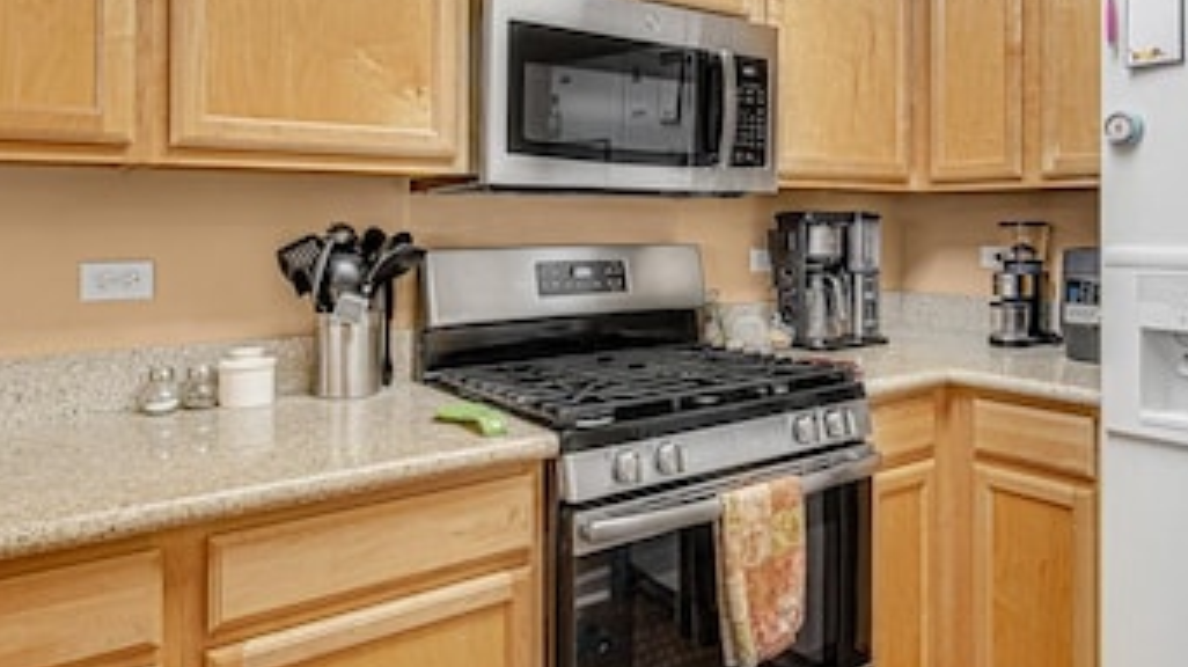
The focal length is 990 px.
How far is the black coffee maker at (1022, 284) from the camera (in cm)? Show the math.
Edges: (1022, 220), (1022, 347)
True size ~ 36.5 cm
Apparent size = 347 - 220 = 127 px
Depth = focal length * true size / apparent size = 990 * 36.5 / 127 = 284.5 cm
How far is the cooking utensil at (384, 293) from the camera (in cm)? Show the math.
Edges: (370, 227), (389, 385)
True size ~ 32.7 cm
Apparent size = sqrt((389 - 370)**2 + (385 - 227)**2) = 159 px
Depth = focal length * true size / apparent size = 990 * 32.7 / 159 = 203.6 cm
